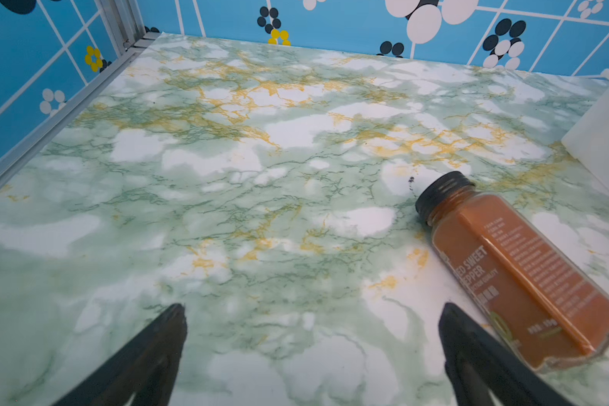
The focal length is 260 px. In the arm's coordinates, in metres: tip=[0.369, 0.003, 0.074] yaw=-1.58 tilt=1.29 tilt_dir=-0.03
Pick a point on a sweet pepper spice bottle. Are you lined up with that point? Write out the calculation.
Sweet pepper spice bottle: pixel (518, 266)
Where the gripper would land, going straight down: (296, 365)
Gap right in the picture: about 0.117 m
Gap up in the picture: about 0.033 m
Picture right, in the arm's axes = (cos(yaw), sin(yaw)) = (cos(-1.58), sin(-1.58)) = (-0.009, -1.000)
Picture up, in the arm's axes = (-sin(yaw), cos(yaw)) = (1.000, -0.009)
Move = gap right * picture right + gap up * picture up = 0.117 * (-0.009, -1.000) + 0.033 * (1.000, -0.009) = (0.032, -0.117) m
Target = tip + move = (0.369, 0.003) + (0.032, -0.117) = (0.401, -0.114) m
Distance to move = sqrt(0.032^2 + (-0.117)^2) = 0.121 m
Lined up (within 0.02 m)? 0.121 >= 0.02, so no
